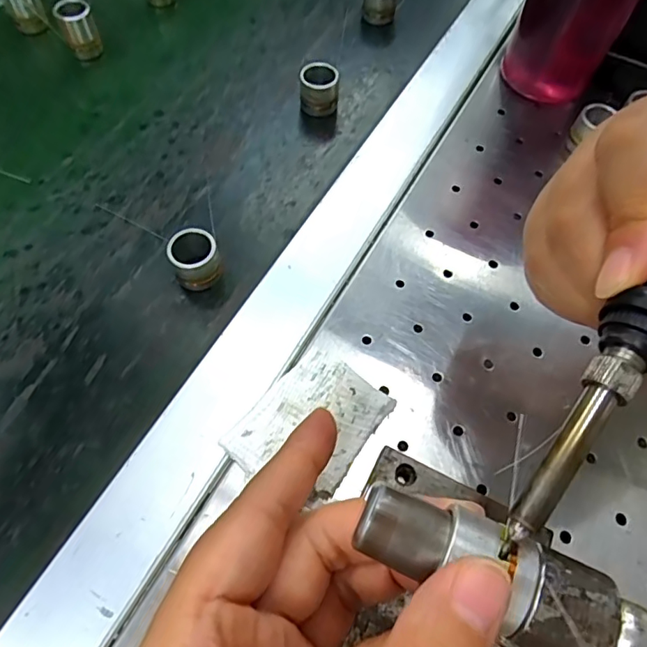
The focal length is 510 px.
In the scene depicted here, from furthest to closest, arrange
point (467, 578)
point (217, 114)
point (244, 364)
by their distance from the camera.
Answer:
point (217, 114) → point (244, 364) → point (467, 578)

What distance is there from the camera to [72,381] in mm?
254

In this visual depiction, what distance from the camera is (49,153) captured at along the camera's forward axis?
0.319 metres

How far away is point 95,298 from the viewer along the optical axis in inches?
10.71

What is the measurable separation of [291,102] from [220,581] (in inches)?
12.09

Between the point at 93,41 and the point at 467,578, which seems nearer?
the point at 467,578

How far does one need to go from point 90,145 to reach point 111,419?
0.180 m

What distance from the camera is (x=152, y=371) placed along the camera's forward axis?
25.3 centimetres

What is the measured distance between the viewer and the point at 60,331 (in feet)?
0.868

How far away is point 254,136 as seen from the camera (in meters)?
0.331

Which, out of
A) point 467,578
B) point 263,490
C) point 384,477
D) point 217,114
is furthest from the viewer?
point 217,114

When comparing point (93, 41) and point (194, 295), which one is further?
point (93, 41)

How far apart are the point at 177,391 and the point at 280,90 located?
224 millimetres

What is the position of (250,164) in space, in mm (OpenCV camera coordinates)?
(-45, -99, 319)

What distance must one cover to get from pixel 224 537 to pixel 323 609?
0.046 metres

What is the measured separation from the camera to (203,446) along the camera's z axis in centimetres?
23.4

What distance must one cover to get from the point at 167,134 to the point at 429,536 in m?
0.293

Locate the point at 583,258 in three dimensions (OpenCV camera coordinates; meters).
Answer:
(0.078, -0.020, 0.155)

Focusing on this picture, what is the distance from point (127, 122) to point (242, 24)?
0.440 ft

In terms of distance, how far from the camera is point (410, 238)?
0.290m

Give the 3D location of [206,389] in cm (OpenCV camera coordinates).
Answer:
(-5.7, 3.2, 24.7)

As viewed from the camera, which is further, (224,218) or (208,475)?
(224,218)

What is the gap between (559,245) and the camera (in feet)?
0.531
